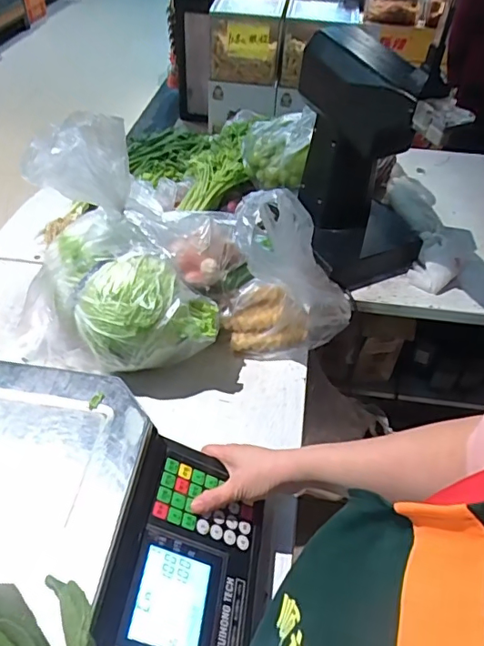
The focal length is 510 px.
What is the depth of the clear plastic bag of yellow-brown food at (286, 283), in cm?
75.0
